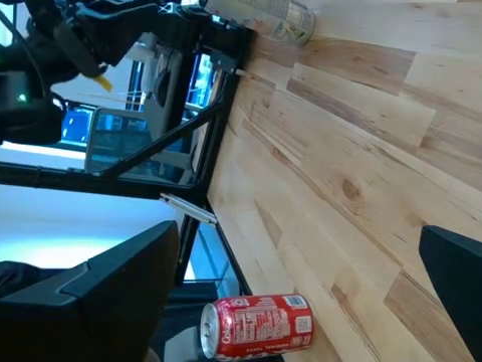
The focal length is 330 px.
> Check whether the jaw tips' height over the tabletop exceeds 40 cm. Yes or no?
No.
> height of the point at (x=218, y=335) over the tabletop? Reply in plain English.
Its height is 12.1 cm.
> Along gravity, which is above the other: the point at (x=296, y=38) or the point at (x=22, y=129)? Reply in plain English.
It's the point at (x=22, y=129).
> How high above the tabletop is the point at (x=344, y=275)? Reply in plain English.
Its height is 0.0 cm.
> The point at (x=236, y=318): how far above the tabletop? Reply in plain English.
It's 10.4 cm up.
